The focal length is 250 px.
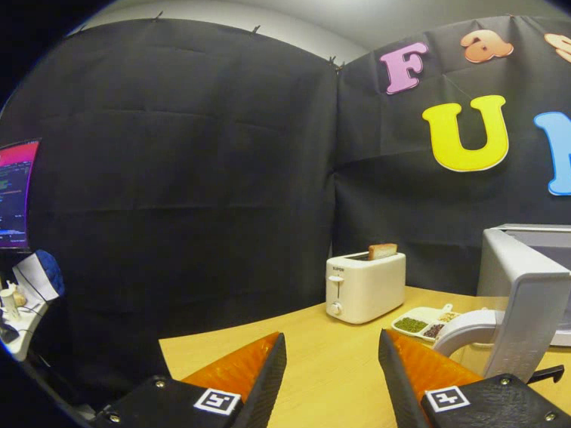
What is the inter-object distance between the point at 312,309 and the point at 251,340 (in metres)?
0.23

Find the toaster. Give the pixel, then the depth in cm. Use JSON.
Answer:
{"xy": [365, 285], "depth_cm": 47.6}

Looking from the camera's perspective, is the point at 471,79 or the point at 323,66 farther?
the point at 323,66

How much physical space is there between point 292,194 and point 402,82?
72.1cm

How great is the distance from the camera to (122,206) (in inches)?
25.81

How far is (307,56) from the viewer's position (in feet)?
3.36

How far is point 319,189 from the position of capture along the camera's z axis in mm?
1019

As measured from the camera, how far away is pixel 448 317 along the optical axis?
1.362ft

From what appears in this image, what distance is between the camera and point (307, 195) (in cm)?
99.2

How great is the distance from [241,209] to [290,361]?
612 millimetres

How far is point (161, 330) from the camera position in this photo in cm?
67.6

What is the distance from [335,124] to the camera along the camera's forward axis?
108.8 cm

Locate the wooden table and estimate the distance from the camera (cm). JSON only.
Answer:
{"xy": [326, 401], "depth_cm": 22.3}

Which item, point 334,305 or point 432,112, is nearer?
point 334,305

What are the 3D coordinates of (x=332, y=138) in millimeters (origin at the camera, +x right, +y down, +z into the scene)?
(200, -398, 1067)

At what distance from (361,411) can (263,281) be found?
70.4 centimetres

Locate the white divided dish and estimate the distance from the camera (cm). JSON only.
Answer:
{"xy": [422, 323], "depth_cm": 41.4}

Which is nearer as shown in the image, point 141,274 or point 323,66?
point 141,274

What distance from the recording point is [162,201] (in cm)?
72.3

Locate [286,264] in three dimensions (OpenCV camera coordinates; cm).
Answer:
(0.1, 22.0, 92.7)
